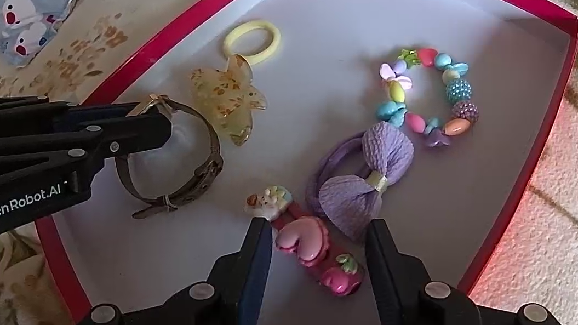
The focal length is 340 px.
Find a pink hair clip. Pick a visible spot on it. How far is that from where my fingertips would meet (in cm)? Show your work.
Where the fingertips would meet: pixel (317, 232), depth ≈ 12.9 cm
Pink hair clip: pixel (303, 235), depth ≈ 12.5 cm
Ahead = object depth - fingertip depth = 12.5 - 12.9 = -0.4 cm
Right of the fingertips ≈ -0.5 cm
Down from the fingertips ≈ 0.0 cm
Distance = √(ahead² + right² + down²) = √((-0.4)² + (-0.5)² + 0.0²) = 0.6 cm
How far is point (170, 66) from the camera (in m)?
0.208
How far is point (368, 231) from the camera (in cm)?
11.0
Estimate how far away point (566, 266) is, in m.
0.105
